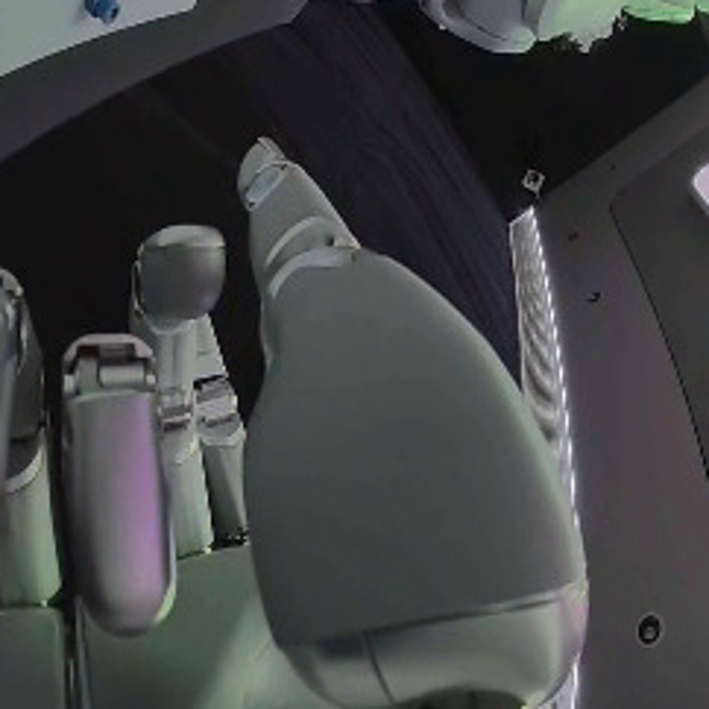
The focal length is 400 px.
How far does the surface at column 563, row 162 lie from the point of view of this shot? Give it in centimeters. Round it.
around 257 cm
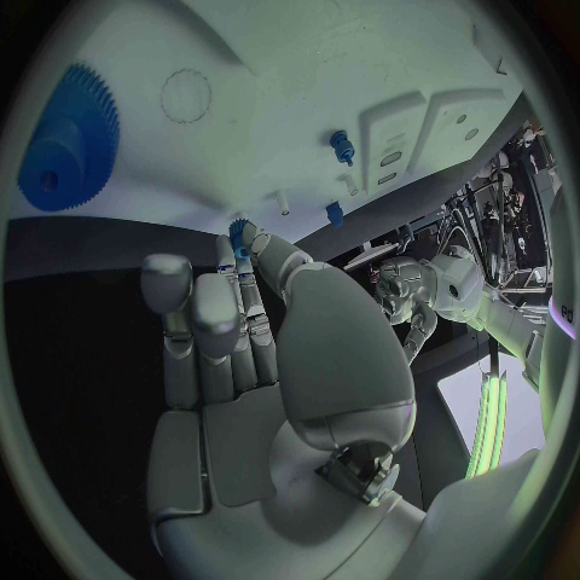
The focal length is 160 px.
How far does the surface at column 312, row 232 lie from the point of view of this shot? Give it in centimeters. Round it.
around 28 cm
